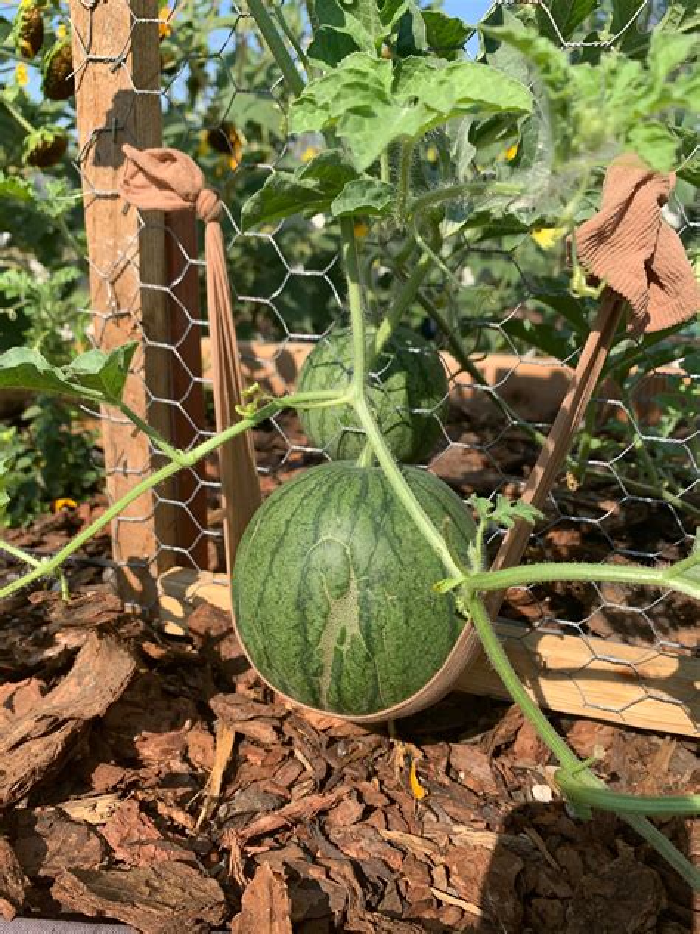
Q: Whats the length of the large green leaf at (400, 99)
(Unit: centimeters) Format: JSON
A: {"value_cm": 14.7}
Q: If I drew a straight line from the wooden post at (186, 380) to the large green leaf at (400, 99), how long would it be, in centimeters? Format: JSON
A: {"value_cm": 56.6}
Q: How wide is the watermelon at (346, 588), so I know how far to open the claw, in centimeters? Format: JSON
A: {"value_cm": 19.2}
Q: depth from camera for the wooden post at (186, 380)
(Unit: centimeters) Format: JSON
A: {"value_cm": 149.4}
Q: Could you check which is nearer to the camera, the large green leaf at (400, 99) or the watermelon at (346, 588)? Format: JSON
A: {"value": "large green leaf"}
